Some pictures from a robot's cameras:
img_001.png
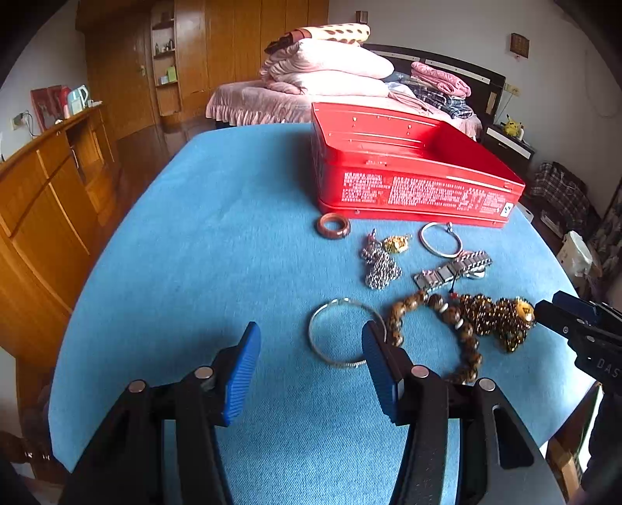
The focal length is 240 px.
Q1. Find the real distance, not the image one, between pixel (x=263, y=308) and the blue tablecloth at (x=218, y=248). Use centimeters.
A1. 7.1

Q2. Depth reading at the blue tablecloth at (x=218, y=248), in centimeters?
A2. 18.9

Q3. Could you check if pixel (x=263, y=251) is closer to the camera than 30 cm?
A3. yep

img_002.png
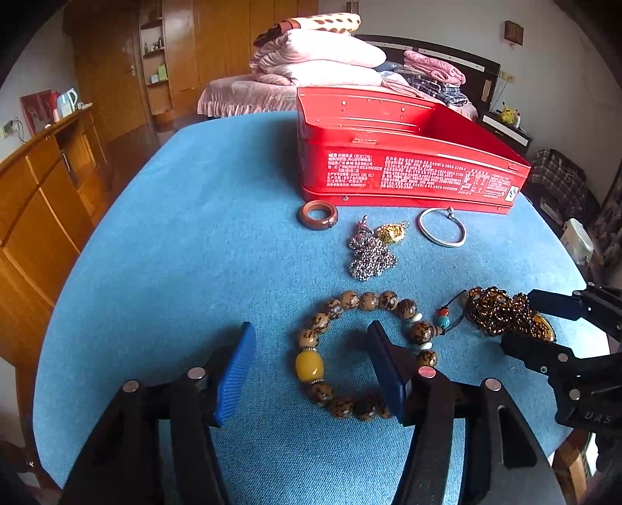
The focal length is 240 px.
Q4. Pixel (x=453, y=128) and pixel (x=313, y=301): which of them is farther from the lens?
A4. pixel (x=453, y=128)

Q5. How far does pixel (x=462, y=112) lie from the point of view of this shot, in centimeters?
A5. 134.9

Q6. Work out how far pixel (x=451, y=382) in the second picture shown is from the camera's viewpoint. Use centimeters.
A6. 6.6

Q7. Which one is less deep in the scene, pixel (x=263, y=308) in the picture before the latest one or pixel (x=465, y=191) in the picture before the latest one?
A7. pixel (x=263, y=308) in the picture before the latest one

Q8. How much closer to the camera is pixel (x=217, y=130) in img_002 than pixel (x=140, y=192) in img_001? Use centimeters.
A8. 91.4

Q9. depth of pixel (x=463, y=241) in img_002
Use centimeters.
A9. 16.8

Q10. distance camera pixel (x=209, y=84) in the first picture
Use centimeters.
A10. 225.4

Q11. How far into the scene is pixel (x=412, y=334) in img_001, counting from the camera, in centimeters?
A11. 14.3

